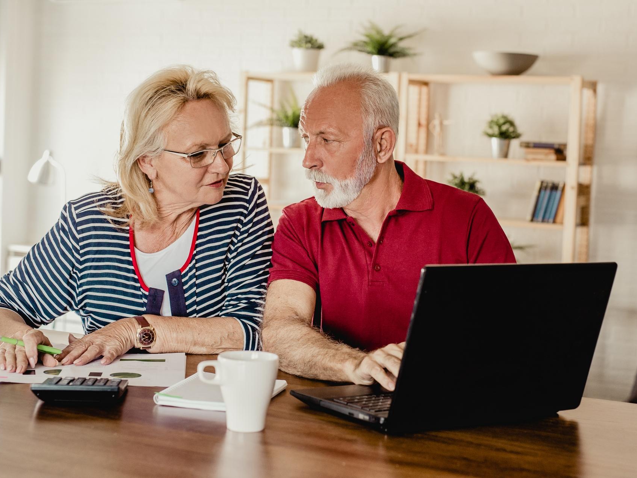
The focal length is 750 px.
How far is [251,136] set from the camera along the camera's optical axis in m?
4.92

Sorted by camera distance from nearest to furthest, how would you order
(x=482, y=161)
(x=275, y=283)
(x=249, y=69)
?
(x=275, y=283), (x=482, y=161), (x=249, y=69)

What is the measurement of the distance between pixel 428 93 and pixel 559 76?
28.2 inches

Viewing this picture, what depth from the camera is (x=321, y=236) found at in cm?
200

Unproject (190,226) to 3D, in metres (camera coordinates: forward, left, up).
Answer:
(2.02, 0.34, 0.03)

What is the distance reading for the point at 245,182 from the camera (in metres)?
2.15

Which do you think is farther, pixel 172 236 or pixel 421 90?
pixel 421 90

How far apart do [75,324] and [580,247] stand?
3.28m

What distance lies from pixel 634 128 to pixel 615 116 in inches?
4.4

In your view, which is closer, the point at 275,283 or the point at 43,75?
the point at 275,283

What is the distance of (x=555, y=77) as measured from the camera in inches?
151

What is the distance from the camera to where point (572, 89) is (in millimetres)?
3830

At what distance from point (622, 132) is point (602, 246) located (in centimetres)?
62

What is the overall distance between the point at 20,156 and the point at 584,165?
147 inches

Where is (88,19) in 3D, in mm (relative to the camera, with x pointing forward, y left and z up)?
(5282, 1620, 1544)

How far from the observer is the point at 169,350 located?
1.71m

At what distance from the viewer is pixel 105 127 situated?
5272 mm

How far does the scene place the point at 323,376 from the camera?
5.00 ft

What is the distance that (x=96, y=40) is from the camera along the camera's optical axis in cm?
527

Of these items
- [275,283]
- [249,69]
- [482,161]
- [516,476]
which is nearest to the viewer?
[516,476]

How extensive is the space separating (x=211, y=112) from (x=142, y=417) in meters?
0.98

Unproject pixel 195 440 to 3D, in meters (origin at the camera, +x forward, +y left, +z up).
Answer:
(1.14, 0.19, -0.30)

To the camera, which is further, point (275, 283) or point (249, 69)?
point (249, 69)
